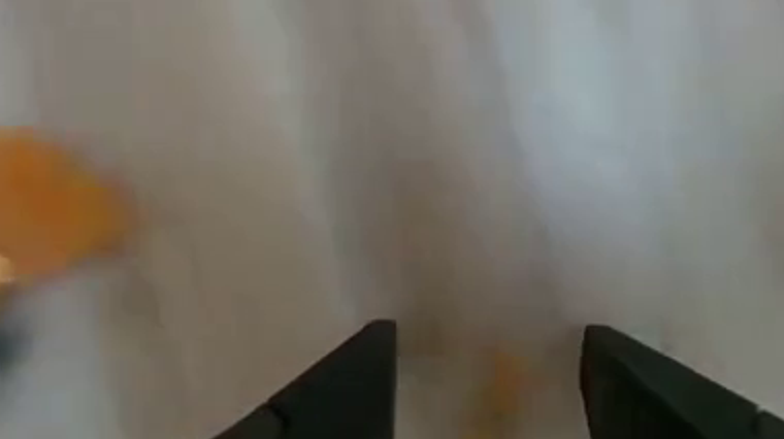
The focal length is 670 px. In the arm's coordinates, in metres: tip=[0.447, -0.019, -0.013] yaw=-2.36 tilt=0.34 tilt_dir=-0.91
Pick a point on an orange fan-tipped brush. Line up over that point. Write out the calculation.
Orange fan-tipped brush: at (29, 200)
Going straight down, the gripper lands at: (494, 349)
Error right in the image ≈ -0.072 m
Error up in the image ≈ 0.024 m
Image right, in the arm's axes = (cos(yaw), sin(yaw)) = (cos(-2.36), sin(-2.36)) = (-0.710, -0.704)
Image up, in the arm's axes = (-sin(yaw), cos(yaw)) = (0.704, -0.710)
Move = error right × image right + error up × image up = -0.072 × (-0.710, -0.704) + 0.024 × (0.704, -0.710) = (0.068, 0.034) m
Goal = tip + move = (0.447, -0.019) + (0.068, 0.034) = (0.515, 0.015) m
Distance to move = √(0.068² + 0.034²) = 0.076 m
Already lined up (within 0.02 m)? 0.076 ≥ 0.02, so no
